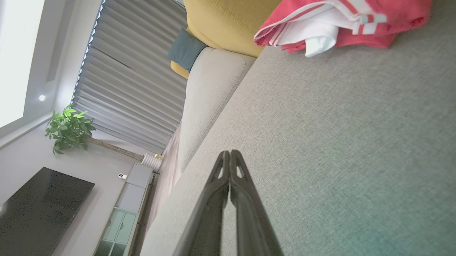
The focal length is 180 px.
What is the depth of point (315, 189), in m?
0.15
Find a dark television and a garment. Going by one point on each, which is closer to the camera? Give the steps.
Dark television: pixel (38, 212), depth ≈ 198.3 cm
Garment: pixel (317, 25), depth ≈ 17.3 cm
Depths: 17.3 < 198.3
Answer: garment
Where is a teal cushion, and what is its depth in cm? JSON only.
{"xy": [187, 46], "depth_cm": 248.7}
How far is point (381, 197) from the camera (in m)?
0.11
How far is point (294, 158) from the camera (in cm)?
17.4
